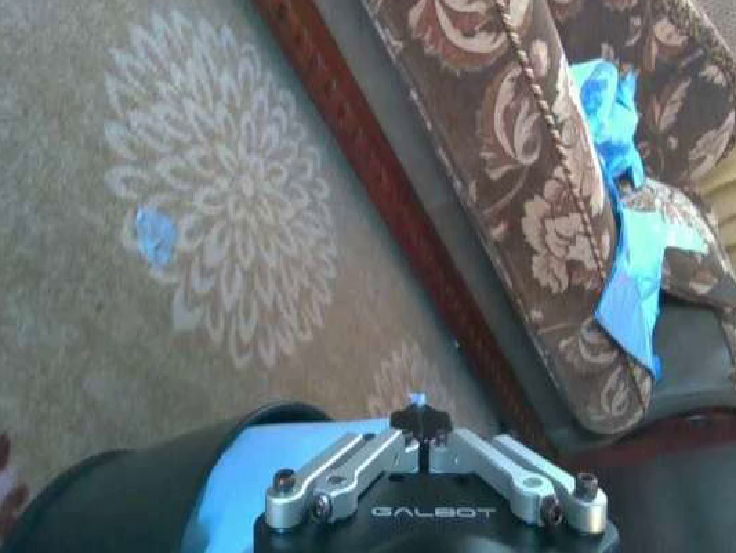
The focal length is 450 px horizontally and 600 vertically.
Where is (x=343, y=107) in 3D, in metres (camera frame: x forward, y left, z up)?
(0.799, 0.042, 0.225)

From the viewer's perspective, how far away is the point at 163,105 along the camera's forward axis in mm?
650

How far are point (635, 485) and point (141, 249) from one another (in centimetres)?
70.7

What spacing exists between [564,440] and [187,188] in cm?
110.5

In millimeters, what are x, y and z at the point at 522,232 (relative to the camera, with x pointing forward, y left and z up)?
(790, -279, 59)

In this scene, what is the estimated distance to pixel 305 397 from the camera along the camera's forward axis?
0.75 metres

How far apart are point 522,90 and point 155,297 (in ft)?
1.84

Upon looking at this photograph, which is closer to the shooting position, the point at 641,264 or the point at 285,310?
the point at 285,310

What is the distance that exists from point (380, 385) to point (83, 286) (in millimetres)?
553

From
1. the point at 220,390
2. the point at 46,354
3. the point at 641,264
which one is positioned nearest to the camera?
the point at 46,354

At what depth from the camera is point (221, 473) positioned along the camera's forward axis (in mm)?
321

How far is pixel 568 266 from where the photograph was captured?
2.704 feet

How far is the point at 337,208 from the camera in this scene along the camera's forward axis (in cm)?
93.4

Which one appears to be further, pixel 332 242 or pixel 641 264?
pixel 641 264

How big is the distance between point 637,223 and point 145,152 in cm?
112.5

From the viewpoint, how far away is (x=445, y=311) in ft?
3.41

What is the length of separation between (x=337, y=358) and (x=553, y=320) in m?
0.44

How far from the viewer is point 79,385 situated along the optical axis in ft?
1.61

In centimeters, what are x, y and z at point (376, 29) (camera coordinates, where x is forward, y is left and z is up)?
(65.1, -1.3, 26.9)

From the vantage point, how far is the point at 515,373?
1.15 meters

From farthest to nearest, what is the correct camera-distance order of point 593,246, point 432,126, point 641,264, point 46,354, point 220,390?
point 641,264 > point 593,246 > point 432,126 > point 220,390 > point 46,354

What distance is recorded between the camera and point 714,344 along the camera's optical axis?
1.09m

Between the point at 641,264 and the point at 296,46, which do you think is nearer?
the point at 296,46
